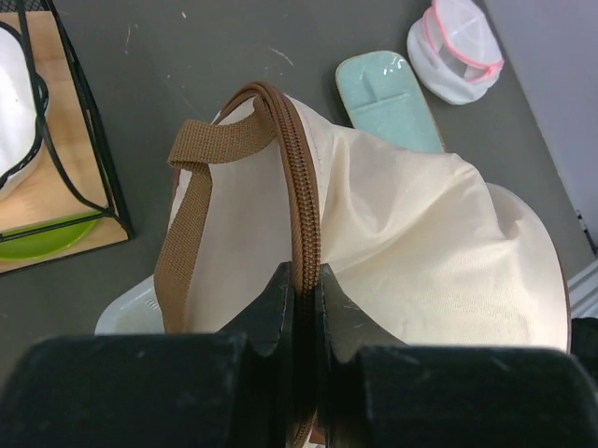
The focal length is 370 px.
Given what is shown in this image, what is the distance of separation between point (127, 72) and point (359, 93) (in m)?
0.307

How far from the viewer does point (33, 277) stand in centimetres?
37.5

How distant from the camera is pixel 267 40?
0.506 metres

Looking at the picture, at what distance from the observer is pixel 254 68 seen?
49.3 centimetres

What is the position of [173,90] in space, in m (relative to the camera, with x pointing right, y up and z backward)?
(-0.163, 0.168, -0.453)

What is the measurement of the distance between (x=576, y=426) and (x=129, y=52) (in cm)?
52.6

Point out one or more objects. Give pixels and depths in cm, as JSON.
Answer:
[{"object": "brown zipper", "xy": [301, 178], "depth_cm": 11.8}, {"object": "brown strap", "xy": [188, 215], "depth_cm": 17.4}]

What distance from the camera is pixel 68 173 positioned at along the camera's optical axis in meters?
0.251

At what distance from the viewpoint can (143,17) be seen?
1.488 feet

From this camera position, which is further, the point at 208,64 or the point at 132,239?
the point at 208,64

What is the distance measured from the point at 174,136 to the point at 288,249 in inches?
13.97

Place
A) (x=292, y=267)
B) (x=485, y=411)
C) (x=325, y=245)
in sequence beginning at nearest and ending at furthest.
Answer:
(x=485, y=411) → (x=292, y=267) → (x=325, y=245)

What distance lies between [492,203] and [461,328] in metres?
0.059

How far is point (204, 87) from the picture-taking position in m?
0.467

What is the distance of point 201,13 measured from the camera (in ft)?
1.573

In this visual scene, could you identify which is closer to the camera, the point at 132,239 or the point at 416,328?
the point at 416,328

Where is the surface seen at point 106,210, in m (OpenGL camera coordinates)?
(-0.138, 0.010, -0.253)

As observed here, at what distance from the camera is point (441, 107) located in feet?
1.949
